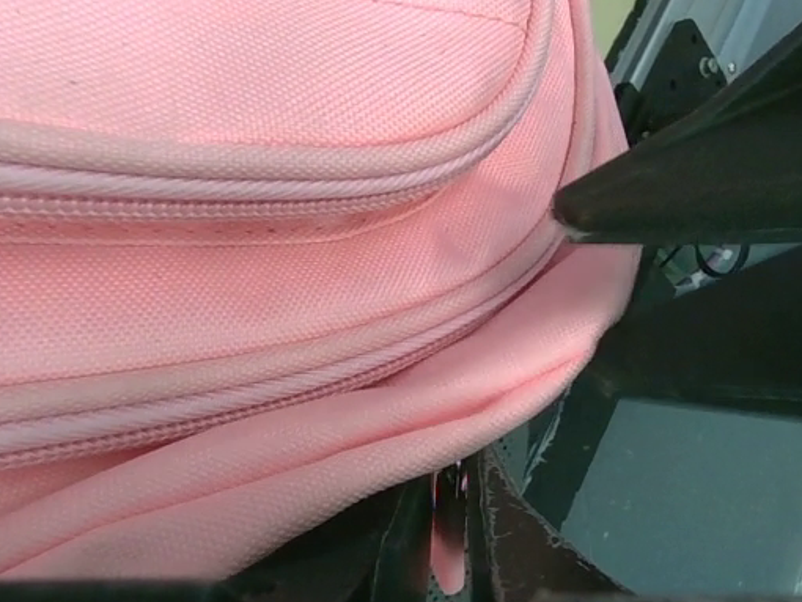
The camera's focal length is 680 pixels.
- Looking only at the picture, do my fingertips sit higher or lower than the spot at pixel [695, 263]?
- lower
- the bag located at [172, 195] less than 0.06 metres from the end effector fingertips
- no
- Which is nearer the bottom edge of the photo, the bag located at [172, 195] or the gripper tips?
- the gripper tips
